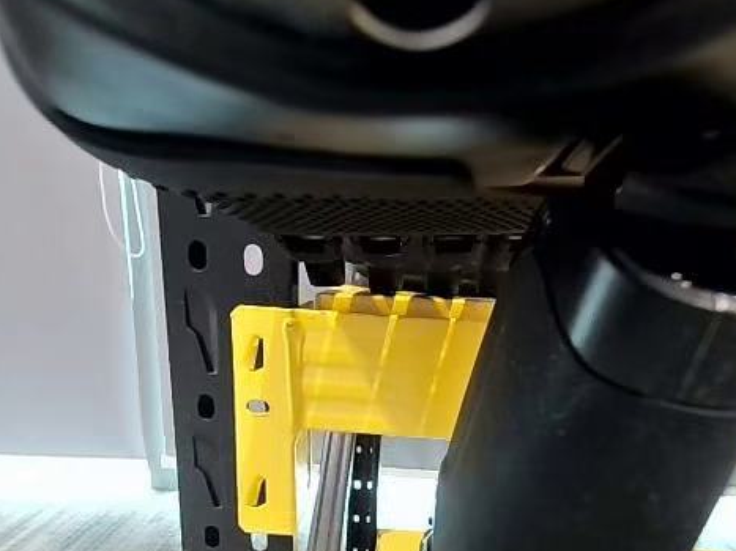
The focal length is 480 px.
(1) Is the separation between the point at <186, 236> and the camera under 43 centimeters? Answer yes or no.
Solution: yes
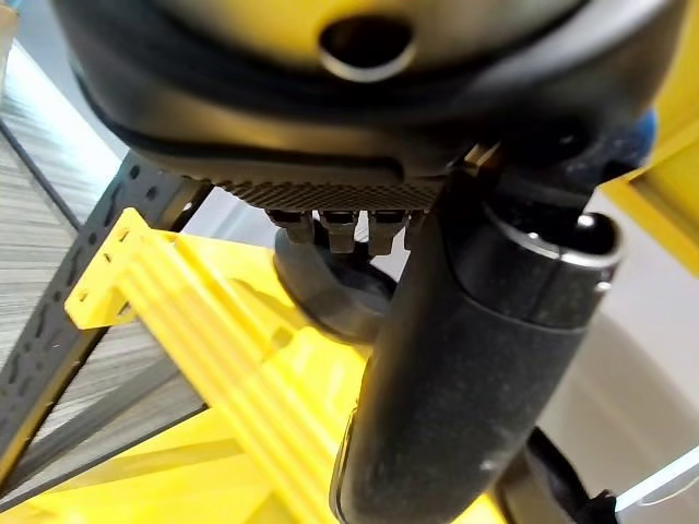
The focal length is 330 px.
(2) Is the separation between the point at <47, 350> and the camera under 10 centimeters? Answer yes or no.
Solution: no
